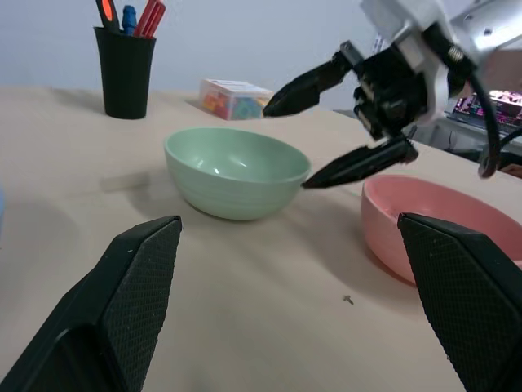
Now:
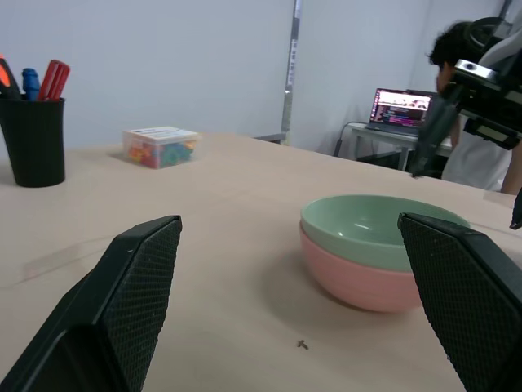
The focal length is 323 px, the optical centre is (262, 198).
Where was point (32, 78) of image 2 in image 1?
[130, 15]
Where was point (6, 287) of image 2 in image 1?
[90, 194]
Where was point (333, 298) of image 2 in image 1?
[386, 267]
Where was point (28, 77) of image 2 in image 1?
[127, 13]
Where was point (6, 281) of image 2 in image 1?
[91, 190]
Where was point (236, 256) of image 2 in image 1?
[294, 210]
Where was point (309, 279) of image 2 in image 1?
[363, 245]
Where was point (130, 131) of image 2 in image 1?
[209, 81]
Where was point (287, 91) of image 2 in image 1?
hidden
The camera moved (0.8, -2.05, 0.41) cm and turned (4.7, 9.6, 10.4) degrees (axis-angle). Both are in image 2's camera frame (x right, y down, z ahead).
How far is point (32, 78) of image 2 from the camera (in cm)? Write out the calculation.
Same point in image 1: (130, 15)
Lens distortion: too large to triangulate
Depth ≈ 44.9 cm
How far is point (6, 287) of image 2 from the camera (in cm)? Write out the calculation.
Same point in image 1: (90, 194)
Lens distortion: too large to triangulate
Depth ≈ 26.0 cm
